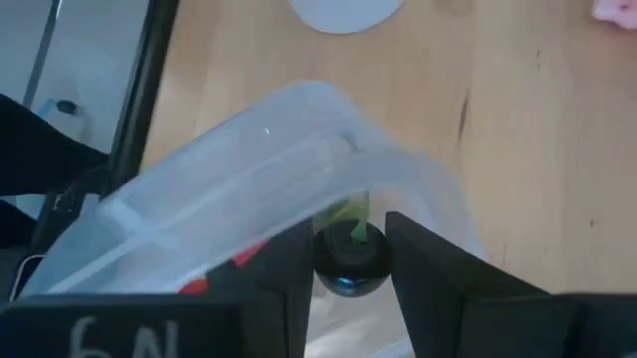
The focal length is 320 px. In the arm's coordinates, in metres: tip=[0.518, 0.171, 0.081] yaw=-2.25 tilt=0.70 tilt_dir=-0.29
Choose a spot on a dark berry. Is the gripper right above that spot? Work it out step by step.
Dark berry: pixel (350, 256)
Spot straight below the gripper: (348, 231)
Offset right in the picture ~ 0.003 m
Offset up in the picture ~ -0.009 m
Picture right, in the arm's axes = (cos(yaw), sin(yaw)) = (cos(-2.25), sin(-2.25)) = (-0.628, -0.778)
Picture up, in the arm's axes = (-sin(yaw), cos(yaw)) = (0.778, -0.628)
Move = offset right * picture right + offset up * picture up = 0.003 * (-0.628, -0.778) + (-0.009) * (0.778, -0.628) = (-0.009, 0.003) m
New position = tip + move = (0.518, 0.171) + (-0.009, 0.003) = (0.509, 0.174) m
Distance to move = sqrt((-0.009)**2 + 0.003**2) = 0.009 m
Lined up (within 0.02 m)? 0.009 < 0.02, so yes
